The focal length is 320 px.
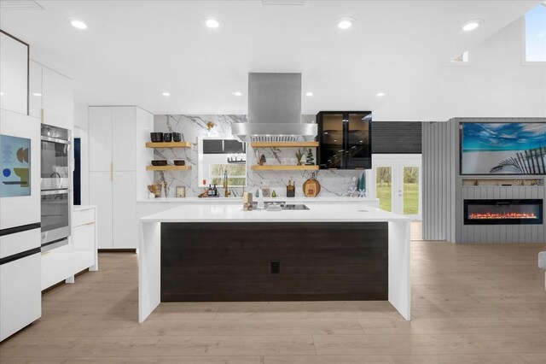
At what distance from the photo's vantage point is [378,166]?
8516 mm

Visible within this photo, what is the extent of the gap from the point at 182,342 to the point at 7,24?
281cm

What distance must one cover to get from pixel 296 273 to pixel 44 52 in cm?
323

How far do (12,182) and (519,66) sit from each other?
7.43m

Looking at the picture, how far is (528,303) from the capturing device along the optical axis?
308 centimetres

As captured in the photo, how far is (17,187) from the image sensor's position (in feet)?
8.04

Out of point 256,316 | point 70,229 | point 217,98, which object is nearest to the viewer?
point 256,316

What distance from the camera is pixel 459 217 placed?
5895 mm

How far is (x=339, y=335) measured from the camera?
8.05 feet

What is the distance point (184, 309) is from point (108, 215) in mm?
3032

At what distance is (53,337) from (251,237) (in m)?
1.75

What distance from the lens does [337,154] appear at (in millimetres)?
5398

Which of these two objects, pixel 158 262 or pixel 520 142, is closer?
pixel 158 262

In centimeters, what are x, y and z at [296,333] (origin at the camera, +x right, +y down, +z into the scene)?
(18, 118, 248)

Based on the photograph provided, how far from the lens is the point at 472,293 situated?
11.0 ft

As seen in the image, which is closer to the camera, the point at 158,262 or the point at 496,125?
the point at 158,262

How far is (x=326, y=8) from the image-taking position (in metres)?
2.26

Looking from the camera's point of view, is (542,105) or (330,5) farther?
(542,105)

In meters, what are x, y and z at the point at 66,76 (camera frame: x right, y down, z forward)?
(-2.40, -1.22, 3.71)

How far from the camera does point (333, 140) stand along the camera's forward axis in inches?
213

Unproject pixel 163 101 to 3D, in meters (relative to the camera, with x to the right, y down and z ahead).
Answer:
(-1.70, -1.25, 4.95)

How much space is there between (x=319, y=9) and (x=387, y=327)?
98.3 inches

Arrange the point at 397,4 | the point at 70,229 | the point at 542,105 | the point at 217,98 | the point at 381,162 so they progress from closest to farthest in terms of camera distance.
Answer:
the point at 397,4 < the point at 70,229 < the point at 217,98 < the point at 542,105 < the point at 381,162
